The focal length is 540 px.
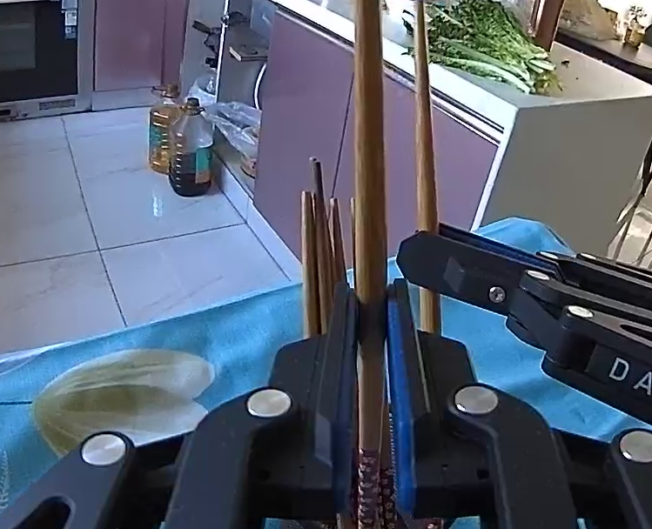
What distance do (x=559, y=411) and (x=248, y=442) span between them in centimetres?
39.1

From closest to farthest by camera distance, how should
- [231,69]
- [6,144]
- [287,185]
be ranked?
1. [287,185]
2. [231,69]
3. [6,144]

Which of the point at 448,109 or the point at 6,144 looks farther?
the point at 6,144

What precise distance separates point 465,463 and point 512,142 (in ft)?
2.574

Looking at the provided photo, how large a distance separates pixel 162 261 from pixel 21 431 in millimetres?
1349

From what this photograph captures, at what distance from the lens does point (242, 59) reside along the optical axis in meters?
1.694

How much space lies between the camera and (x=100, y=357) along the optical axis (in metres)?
0.364

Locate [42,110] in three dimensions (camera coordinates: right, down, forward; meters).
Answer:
(-1.314, -0.638, 2.136)

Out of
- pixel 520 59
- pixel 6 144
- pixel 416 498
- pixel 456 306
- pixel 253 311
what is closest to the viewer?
pixel 416 498

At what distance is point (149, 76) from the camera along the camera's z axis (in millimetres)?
2329

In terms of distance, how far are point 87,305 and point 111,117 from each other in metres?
1.206

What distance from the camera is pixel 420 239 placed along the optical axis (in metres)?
0.183

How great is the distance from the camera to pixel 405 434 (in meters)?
0.081

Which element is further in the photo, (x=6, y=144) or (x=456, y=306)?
(x=6, y=144)

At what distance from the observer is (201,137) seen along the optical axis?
1.821 m

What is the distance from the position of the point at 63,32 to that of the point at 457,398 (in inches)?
95.78

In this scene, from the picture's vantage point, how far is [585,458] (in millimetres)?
75

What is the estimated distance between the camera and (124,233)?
5.493 ft

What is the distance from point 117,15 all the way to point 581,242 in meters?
2.047

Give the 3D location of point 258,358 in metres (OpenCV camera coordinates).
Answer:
(-0.052, 0.072, 0.404)

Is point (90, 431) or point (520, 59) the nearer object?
point (90, 431)

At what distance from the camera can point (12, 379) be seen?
0.327 metres

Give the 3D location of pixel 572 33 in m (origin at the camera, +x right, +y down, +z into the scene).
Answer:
(1.064, -0.965, 1.976)
